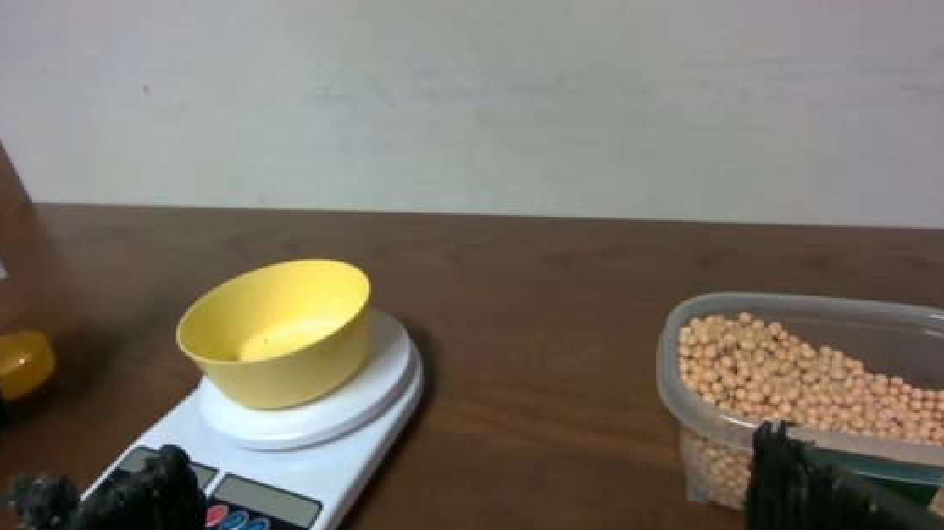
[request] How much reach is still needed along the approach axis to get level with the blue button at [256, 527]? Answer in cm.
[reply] 13.0 cm
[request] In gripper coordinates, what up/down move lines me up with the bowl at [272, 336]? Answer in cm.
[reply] 10.8 cm down
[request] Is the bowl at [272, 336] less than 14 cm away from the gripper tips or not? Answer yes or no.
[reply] no
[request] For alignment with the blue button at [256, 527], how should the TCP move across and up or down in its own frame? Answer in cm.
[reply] 10.3 cm to the left; 14.6 cm down
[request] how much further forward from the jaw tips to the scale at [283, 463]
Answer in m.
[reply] 0.171 m
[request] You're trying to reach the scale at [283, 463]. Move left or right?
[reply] left
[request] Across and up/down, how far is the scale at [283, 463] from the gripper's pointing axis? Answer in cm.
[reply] 10.1 cm to the left; 13.9 cm down
